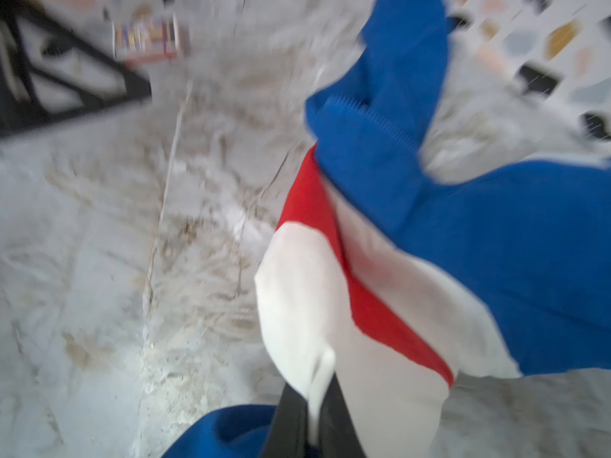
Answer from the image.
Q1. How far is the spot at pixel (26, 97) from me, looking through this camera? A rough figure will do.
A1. around 13 centimeters

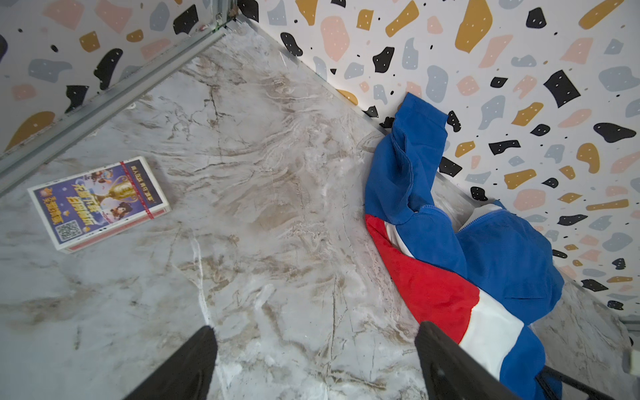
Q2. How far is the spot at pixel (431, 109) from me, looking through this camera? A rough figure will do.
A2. around 41 centimeters

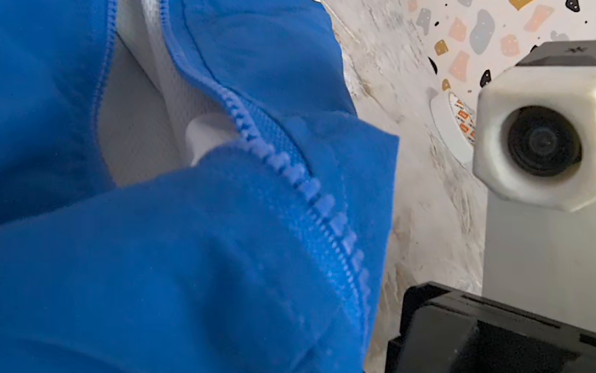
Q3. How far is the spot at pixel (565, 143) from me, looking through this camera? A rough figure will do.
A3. around 13 centimeters

